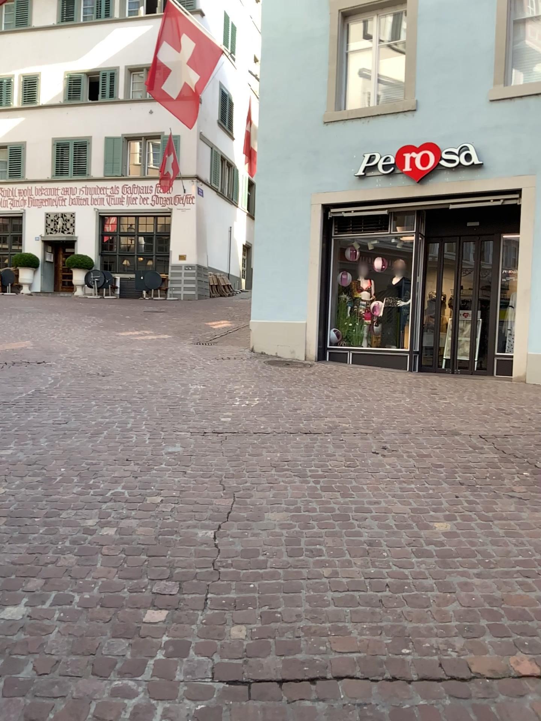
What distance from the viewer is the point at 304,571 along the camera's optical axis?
2.75 meters

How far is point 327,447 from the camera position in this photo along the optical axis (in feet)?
14.9

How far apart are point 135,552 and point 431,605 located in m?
1.38

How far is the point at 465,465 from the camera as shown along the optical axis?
13.6ft

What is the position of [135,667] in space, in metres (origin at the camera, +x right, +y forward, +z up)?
(-0.48, 2.09, -1.08)

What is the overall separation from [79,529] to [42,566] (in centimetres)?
37

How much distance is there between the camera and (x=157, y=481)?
12.4ft

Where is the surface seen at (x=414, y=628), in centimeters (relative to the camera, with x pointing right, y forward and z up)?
(55, 233, -105)

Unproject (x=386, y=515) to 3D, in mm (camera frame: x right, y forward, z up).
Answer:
(640, 3346, -879)

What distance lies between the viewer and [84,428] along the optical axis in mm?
4820

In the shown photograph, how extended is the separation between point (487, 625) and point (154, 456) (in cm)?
256

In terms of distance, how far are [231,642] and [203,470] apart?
6.00 ft

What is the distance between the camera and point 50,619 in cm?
234

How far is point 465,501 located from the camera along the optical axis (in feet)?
11.6

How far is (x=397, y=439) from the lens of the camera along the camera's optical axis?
475cm

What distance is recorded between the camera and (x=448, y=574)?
2.72m

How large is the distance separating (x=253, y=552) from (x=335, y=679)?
37.0 inches
